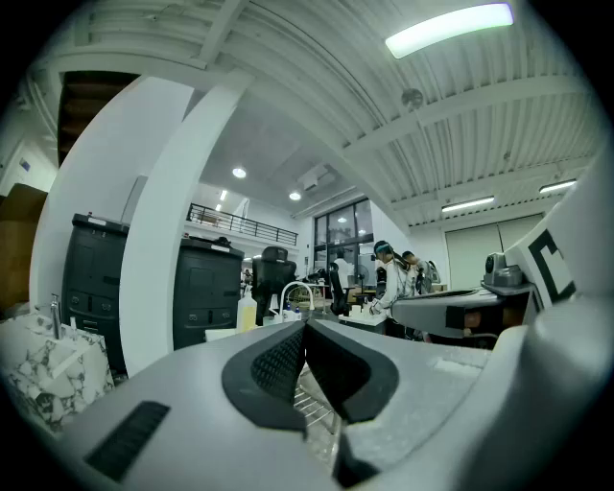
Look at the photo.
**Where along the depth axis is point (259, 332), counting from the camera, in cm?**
It's 8.2 cm away.

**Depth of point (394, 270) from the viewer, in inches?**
Roughly 48.9 in.

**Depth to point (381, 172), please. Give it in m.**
I'd estimate 2.166 m.

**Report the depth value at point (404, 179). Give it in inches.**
Its depth is about 88.5 in.

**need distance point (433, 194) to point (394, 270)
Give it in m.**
Just about 2.502 m.

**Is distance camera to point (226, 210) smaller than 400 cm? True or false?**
False

